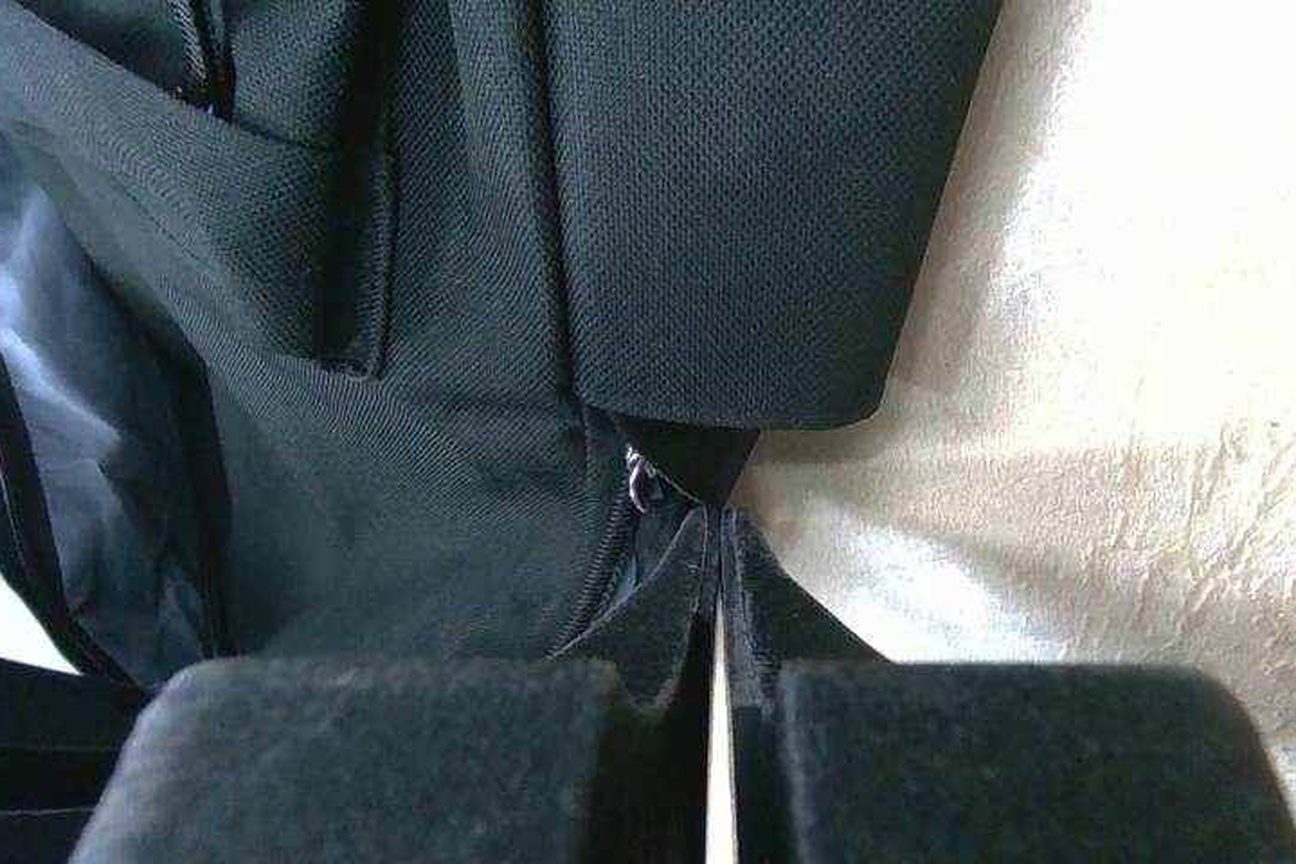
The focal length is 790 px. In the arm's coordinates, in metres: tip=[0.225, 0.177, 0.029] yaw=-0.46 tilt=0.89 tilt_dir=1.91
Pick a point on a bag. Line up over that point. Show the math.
Bag: at (420, 261)
Spot straight below the gripper: (785, 494)
Gap right in the picture ≈ -0.047 m
Gap up in the picture ≈ 0.048 m
Picture right, in the arm's axes = (cos(yaw), sin(yaw)) = (cos(-0.46), sin(-0.46)) = (0.896, -0.444)
Picture up, in the arm's axes = (-sin(yaw), cos(yaw)) = (0.444, 0.896)
Move = gap right · picture right + gap up · picture up = -0.047 · (0.896, -0.444) + 0.048 · (0.444, 0.896) = (-0.021, 0.064) m
Target = tip + move = (0.225, 0.177) + (-0.021, 0.064) = (0.204, 0.241) m
Length of the move = √((-0.021)² + 0.064²) = 0.067 m
Lined up already (within 0.02 m)? 0.067 ≥ 0.02, so no
